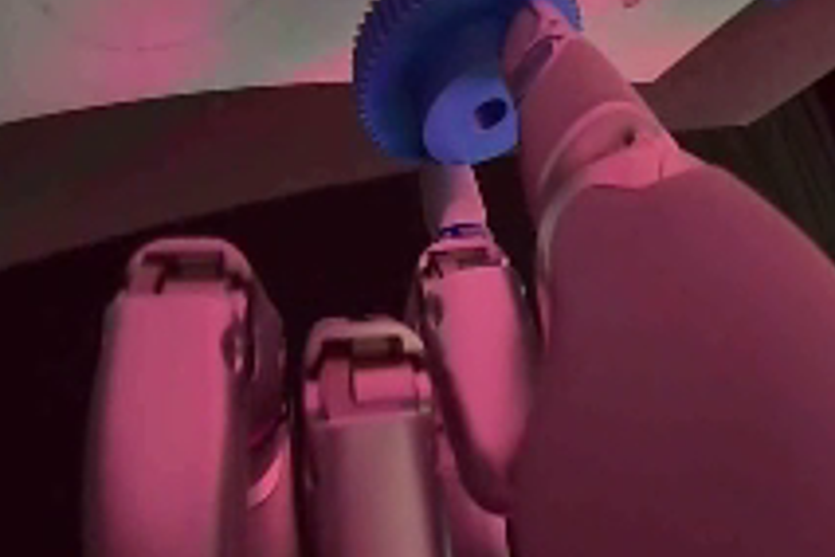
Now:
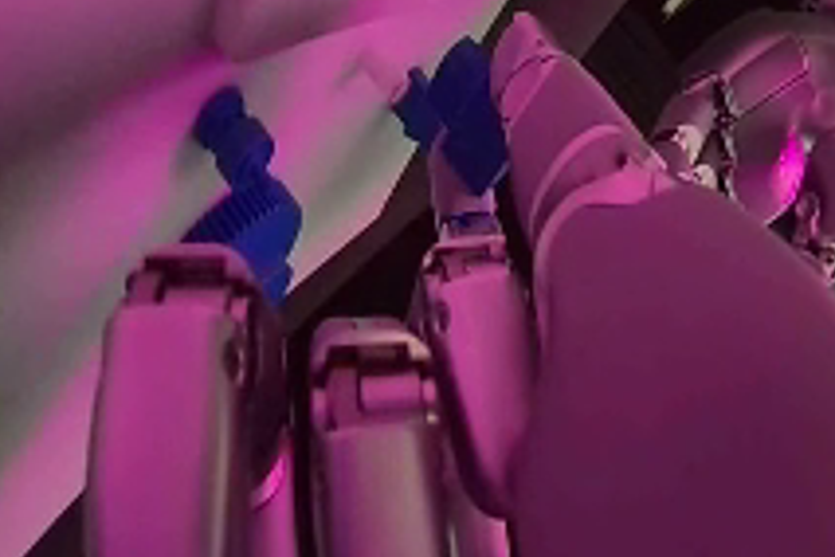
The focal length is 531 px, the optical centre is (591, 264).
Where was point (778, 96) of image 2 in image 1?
out of view
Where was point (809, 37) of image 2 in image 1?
out of view
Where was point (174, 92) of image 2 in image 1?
out of view
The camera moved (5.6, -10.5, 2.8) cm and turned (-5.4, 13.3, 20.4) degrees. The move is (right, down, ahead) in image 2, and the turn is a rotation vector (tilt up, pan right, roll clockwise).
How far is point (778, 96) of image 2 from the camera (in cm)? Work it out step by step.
Match in image 1: out of view, so can't triangulate
Depth by eye ≈ 22.8 cm
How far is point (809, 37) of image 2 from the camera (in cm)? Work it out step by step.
Match in image 1: out of view, so can't triangulate
Depth by eye ≈ 22.2 cm
